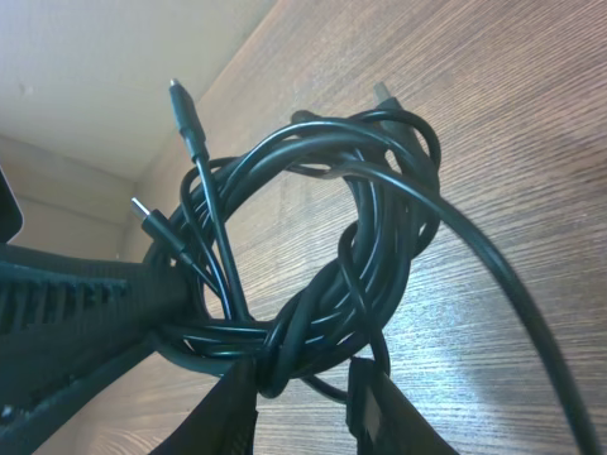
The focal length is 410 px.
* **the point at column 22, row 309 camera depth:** 10.9 centimetres
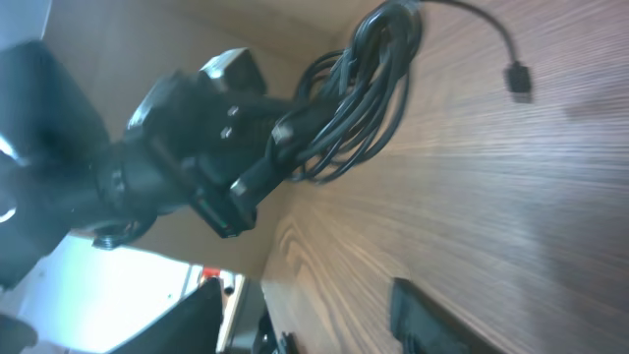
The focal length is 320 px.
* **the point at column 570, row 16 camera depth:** 23.3 centimetres
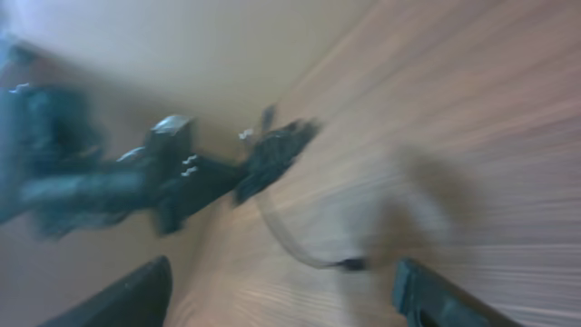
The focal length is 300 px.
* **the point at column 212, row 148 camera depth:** 106.0 centimetres
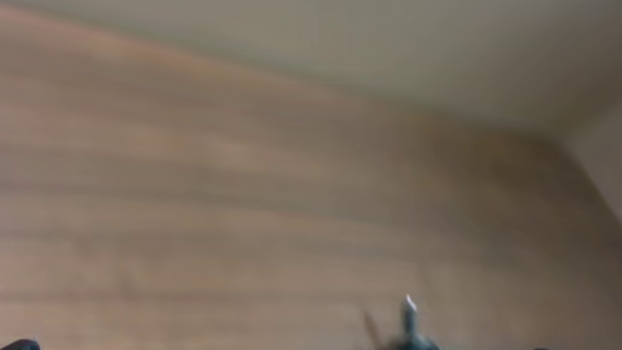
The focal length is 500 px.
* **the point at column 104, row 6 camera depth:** 55.0 centimetres
